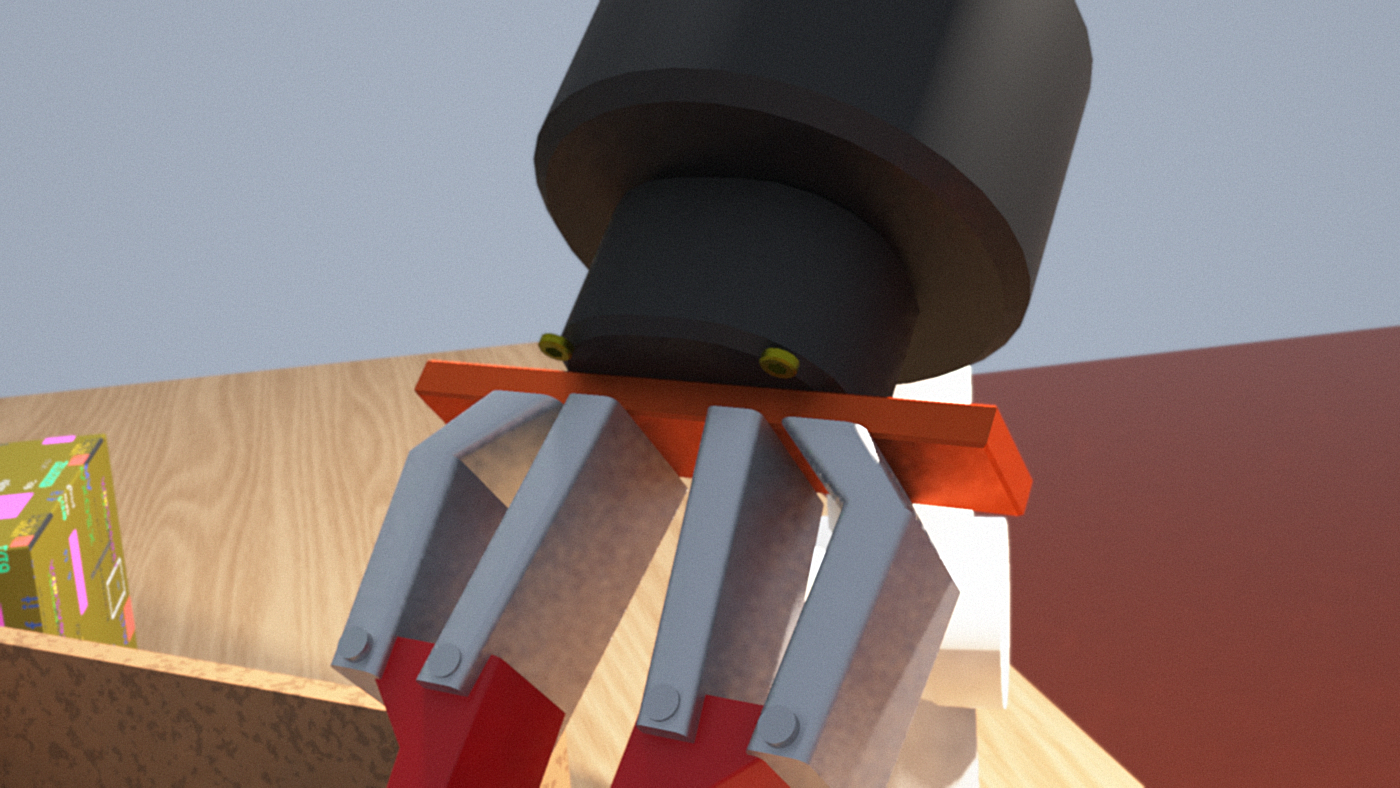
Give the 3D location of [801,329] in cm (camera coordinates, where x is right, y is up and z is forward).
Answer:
(1.3, 0.8, 21.3)

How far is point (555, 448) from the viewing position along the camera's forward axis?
0.22 m

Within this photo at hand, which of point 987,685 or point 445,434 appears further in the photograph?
point 987,685

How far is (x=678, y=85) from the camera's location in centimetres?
21.5

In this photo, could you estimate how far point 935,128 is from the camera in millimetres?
213

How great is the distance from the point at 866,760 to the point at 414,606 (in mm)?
64

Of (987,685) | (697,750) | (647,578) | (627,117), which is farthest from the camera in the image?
(647,578)

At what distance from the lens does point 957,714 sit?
2.063 feet

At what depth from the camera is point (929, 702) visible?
2.041 feet

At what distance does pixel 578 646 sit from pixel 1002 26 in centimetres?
10.1

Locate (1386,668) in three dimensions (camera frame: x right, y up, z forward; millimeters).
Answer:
(1225, -490, 2986)

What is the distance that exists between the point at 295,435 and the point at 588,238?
1336 millimetres

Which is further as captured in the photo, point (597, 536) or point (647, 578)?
point (647, 578)

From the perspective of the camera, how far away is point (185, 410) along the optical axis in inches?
65.59

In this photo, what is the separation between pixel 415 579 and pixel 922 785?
44.3cm

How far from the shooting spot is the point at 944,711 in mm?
626

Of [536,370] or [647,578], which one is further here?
[647,578]

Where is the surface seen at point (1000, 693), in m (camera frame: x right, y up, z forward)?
(0.110, -0.109, 0.610)

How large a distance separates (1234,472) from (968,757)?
3751 millimetres

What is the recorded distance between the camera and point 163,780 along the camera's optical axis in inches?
16.55

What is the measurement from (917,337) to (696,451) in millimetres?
41

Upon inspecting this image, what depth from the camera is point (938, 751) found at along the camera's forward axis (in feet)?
2.06

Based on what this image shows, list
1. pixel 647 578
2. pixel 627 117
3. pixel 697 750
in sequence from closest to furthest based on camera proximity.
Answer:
pixel 697 750 < pixel 627 117 < pixel 647 578
